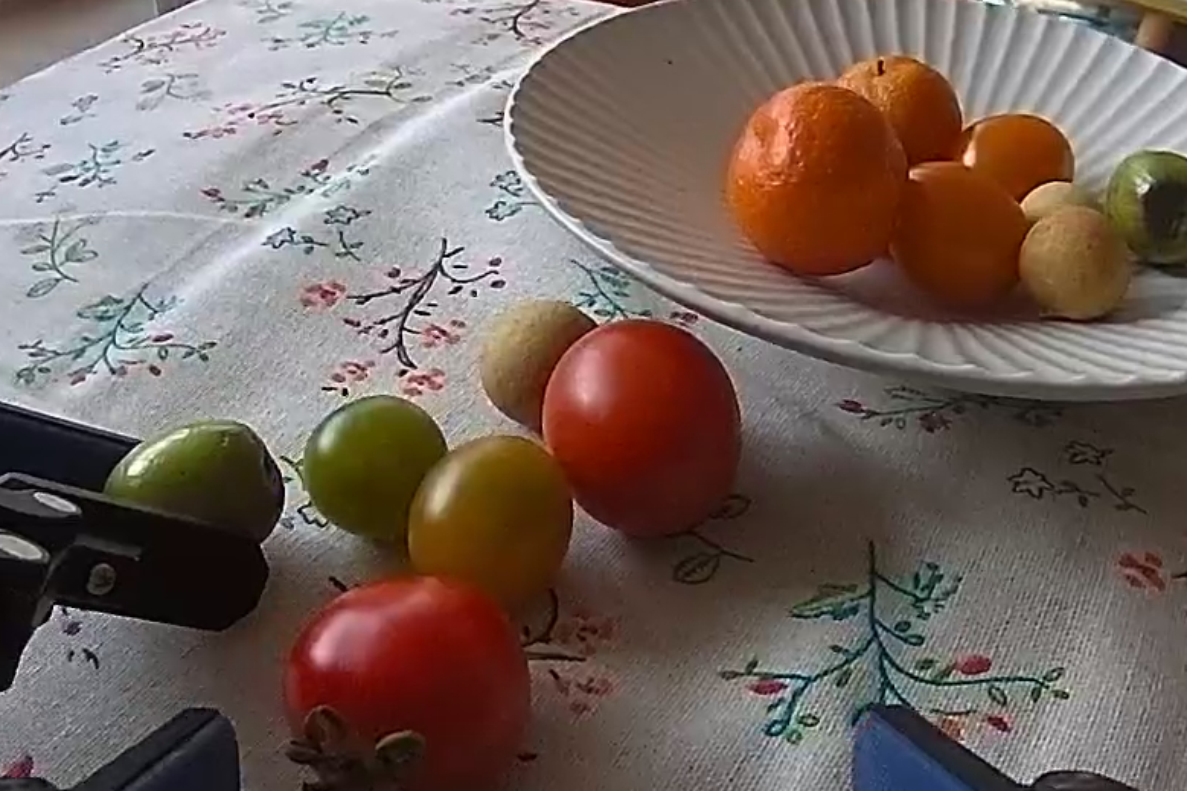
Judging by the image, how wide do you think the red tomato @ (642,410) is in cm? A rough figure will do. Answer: 3
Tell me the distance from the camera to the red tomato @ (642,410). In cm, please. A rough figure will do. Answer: 19
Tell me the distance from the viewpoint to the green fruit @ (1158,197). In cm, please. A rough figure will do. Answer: 22
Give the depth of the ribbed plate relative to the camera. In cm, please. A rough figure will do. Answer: 28
